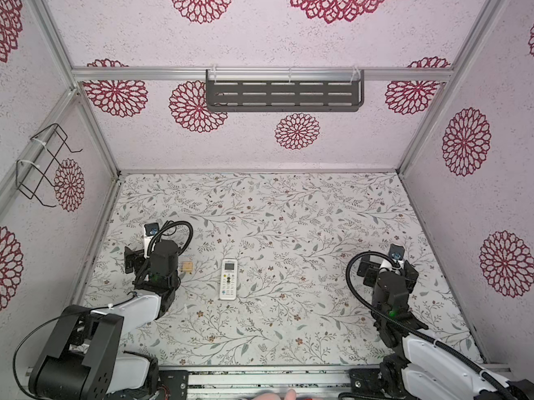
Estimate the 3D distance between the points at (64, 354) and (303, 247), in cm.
73.5
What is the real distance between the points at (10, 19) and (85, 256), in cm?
70.2
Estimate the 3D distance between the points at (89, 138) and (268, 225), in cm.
72.5
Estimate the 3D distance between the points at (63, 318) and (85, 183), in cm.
71.1
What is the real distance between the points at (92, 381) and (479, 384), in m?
0.567
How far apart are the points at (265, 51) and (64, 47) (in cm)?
59.4
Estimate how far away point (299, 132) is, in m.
1.155
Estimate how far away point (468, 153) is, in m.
0.929
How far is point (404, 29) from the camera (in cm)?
87.3
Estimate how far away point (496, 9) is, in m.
0.801
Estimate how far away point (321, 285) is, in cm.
93.0
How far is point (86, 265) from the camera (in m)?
1.003
